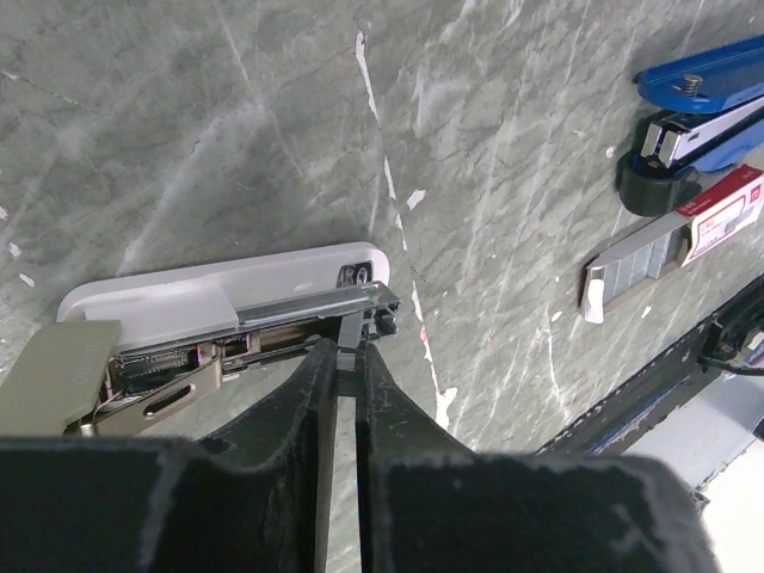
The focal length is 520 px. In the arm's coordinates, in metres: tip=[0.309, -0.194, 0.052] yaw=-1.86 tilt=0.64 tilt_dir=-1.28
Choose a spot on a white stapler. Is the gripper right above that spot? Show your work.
White stapler: at (223, 293)
Where the gripper would land: (329, 328)
Error right in the image ~ -0.027 m
Error up in the image ~ 0.012 m
Image right, in the arm's axes = (cos(yaw), sin(yaw)) = (cos(-1.86), sin(-1.86)) = (-0.285, -0.958)
Image up, in the arm's axes = (-sin(yaw), cos(yaw)) = (0.958, -0.285)
Move = error right * image right + error up * image up = -0.027 * (-0.285, -0.958) + 0.012 * (0.958, -0.285) = (0.019, 0.022) m
New position = tip + move = (0.309, -0.194) + (0.019, 0.022) = (0.328, -0.172) m
Distance to move = sqrt(0.019**2 + 0.022**2) = 0.029 m
Lined up (within 0.02 m)? 0.029 >= 0.02, so no
